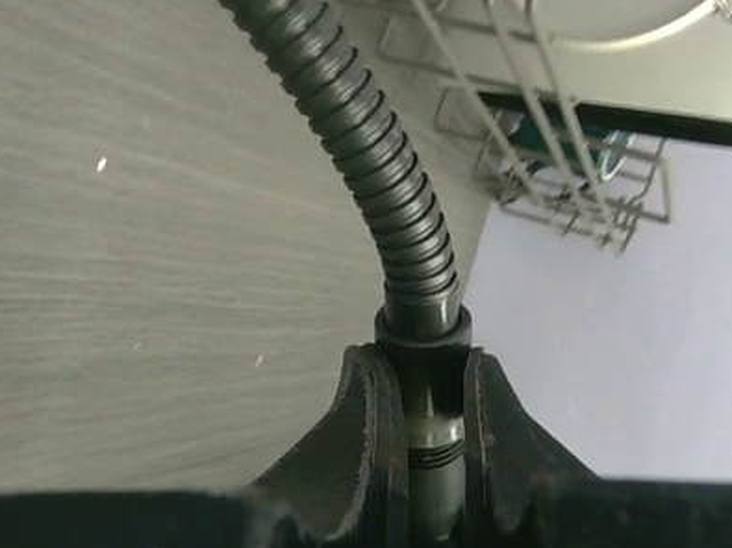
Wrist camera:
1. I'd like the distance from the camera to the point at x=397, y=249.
About 12 centimetres.
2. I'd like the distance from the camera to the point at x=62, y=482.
About 36 centimetres.
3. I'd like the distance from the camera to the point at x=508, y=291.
About 79 centimetres.
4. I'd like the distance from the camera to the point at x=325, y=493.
About 8 centimetres.
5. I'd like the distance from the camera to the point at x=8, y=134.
About 28 centimetres.
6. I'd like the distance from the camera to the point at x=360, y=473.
About 9 centimetres.
